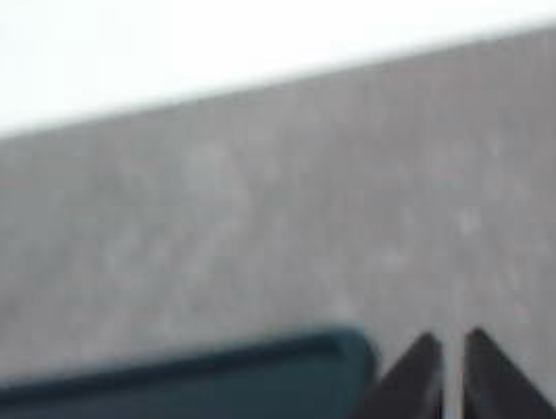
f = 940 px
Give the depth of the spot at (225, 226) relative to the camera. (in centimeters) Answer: The depth is 58.5 centimeters.
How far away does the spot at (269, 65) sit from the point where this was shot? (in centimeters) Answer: Approximately 76.4 centimeters.
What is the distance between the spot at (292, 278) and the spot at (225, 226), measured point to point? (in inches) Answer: 3.6 inches
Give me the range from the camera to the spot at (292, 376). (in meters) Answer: The spot at (292, 376) sits about 0.431 meters away.
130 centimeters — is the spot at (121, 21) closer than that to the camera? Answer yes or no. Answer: Yes.
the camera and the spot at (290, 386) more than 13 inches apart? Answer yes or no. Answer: Yes.
